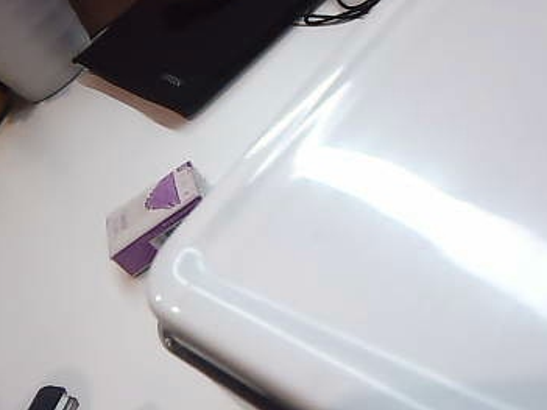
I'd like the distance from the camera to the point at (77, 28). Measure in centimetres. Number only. 96.4
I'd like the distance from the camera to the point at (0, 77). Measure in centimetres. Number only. 94.7
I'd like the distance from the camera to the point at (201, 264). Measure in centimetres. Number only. 14.4
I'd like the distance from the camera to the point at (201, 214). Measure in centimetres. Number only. 15.8
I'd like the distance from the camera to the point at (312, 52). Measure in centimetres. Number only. 59.3
